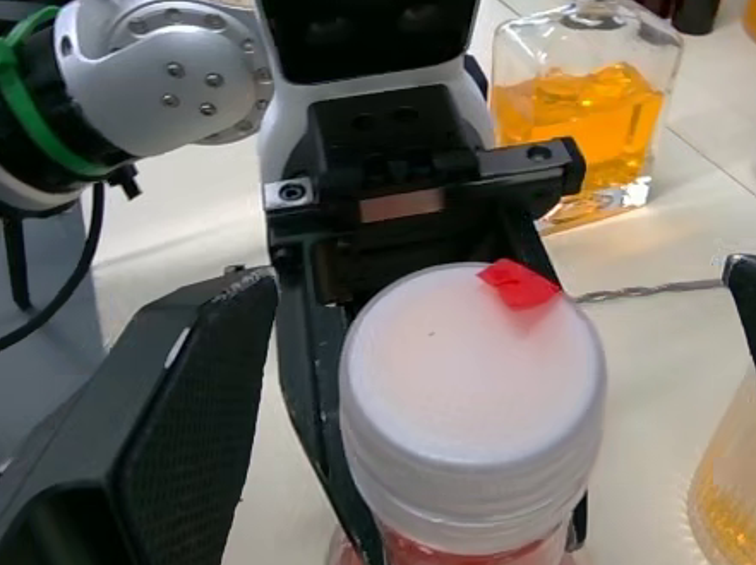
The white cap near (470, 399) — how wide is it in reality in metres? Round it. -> 0.03 meters.
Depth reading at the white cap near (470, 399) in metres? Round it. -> 0.09 meters.
